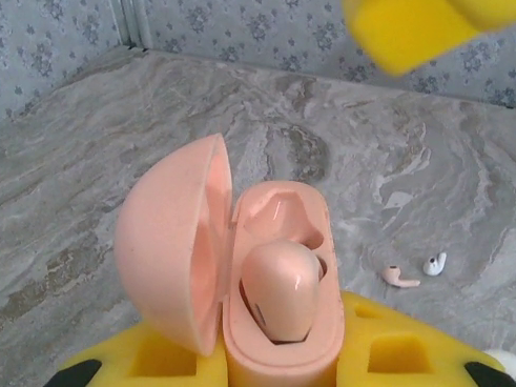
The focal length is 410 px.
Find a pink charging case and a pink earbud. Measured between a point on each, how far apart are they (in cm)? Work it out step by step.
Pink charging case: pixel (182, 247), depth: about 5.5 cm
Pink earbud: pixel (283, 273), depth: about 6.1 cm
Offset in the image plane: about 1.5 cm
Depth offset = 6.1 - 5.5 = 0.6 cm
Total distance = sqrt(offset in the image plane^2 + depth offset^2) = sqrt(1.5^2 + 0.6^2) = 1.6 cm
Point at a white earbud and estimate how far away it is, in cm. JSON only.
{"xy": [434, 264], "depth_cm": 36.0}
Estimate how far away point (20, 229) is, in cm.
40.1
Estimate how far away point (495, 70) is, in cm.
61.8
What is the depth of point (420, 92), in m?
0.674
